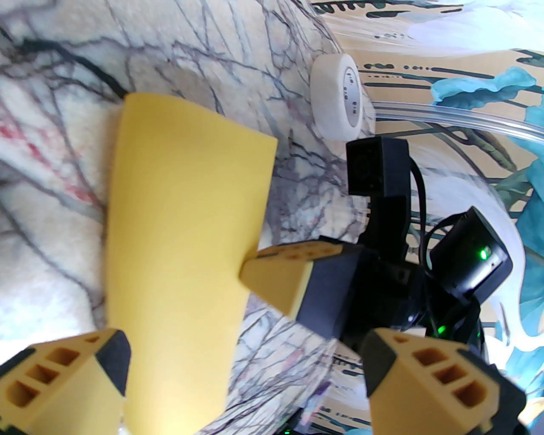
Input: Camera distance of the spot at pixel x=358, y=388?
(a) 1.151 m
(b) 0.651 m
Output: b
Input: How much is the distance from the cream tape roll seen at x=338, y=100 to the sheet seen at x=178, y=238?
(a) 0.073 m
(b) 0.245 m
(c) 0.133 m
(d) 0.040 m
Output: b
Input: Is the gap between the camera and the sheet seen at x=178, y=238 smaller than 0.086 m?
(a) No
(b) Yes
Output: a
Input: Next, the distance between the spot at pixel x=272, y=105 and the spot at pixel x=261, y=178.
(a) 0.062 m
(b) 0.108 m
(c) 0.188 m
Output: b
Input: If I'm looking through this camera, how far away is the cream tape roll seen at x=338, y=100?
(a) 1.535 m
(b) 0.503 m
(c) 0.288 m
(d) 0.878 m
Output: c
